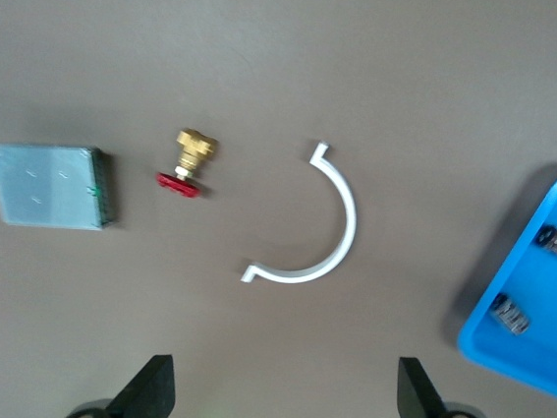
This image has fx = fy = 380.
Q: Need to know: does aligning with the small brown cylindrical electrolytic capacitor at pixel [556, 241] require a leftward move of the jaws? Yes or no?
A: no
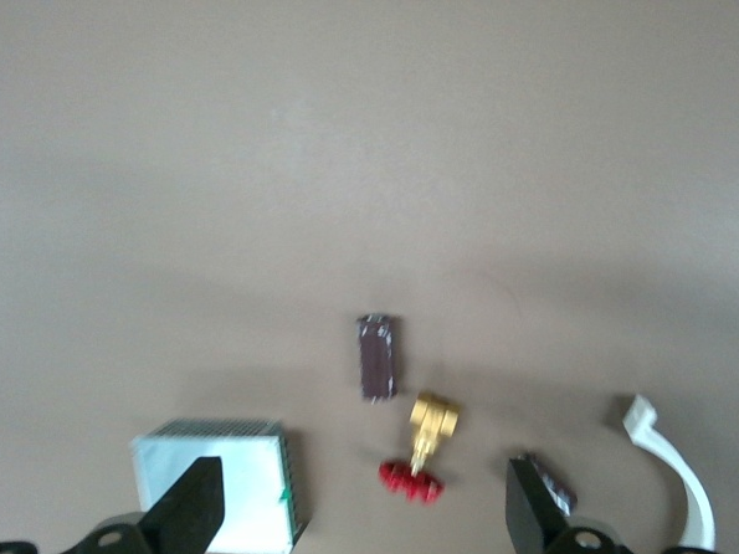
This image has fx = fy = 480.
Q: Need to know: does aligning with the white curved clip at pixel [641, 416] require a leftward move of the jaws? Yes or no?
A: no
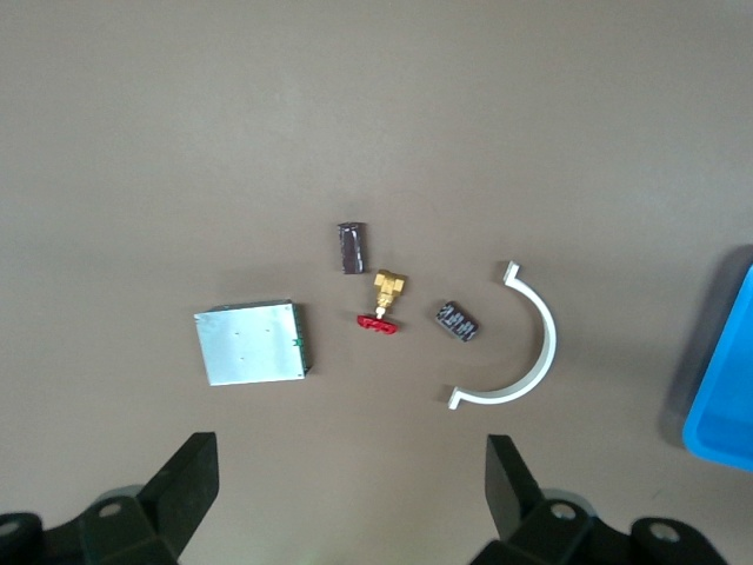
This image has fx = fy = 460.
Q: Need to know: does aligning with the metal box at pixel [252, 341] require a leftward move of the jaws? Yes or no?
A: yes
